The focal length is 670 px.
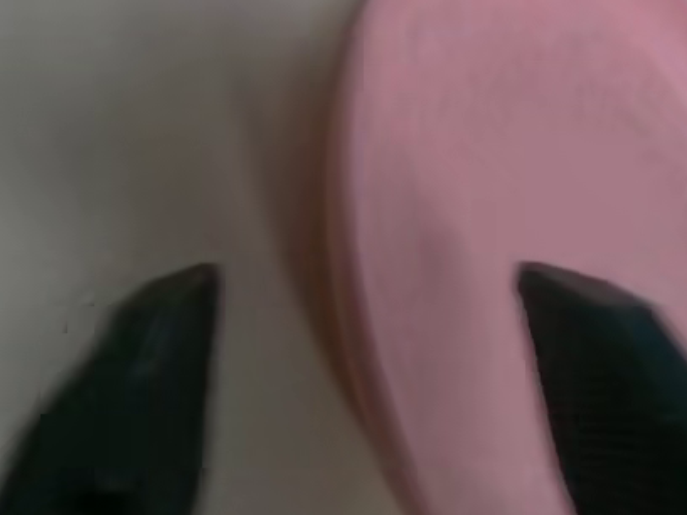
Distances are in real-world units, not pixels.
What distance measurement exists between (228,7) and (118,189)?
0.049 m

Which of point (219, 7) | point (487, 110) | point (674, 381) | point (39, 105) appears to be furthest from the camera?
point (487, 110)

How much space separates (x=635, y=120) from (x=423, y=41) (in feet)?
0.300

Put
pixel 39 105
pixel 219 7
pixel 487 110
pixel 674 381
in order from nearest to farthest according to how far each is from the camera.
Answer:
pixel 674 381 → pixel 39 105 → pixel 219 7 → pixel 487 110

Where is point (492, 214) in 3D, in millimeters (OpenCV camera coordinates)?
(36, -10, 161)

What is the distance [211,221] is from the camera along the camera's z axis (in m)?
0.120

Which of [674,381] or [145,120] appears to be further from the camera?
[145,120]

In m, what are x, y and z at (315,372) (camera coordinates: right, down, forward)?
(-0.005, 0.020, 0.116)

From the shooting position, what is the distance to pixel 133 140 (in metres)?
0.117

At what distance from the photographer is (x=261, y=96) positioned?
0.440ft

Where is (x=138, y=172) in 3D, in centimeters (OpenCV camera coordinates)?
(-3.6, -1.5, 11.6)

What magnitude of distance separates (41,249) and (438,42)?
107 mm

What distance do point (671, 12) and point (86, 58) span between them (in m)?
0.204

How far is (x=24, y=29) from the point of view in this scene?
11.1 centimetres

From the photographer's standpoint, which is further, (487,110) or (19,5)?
(487,110)

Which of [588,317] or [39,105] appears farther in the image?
[39,105]

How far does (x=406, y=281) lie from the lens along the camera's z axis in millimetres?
134

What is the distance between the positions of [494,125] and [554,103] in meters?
0.031

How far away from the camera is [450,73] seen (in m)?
0.165

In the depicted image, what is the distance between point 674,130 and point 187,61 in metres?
0.172

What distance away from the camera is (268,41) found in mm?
139

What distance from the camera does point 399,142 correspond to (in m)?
0.147

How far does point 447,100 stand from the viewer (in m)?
0.161
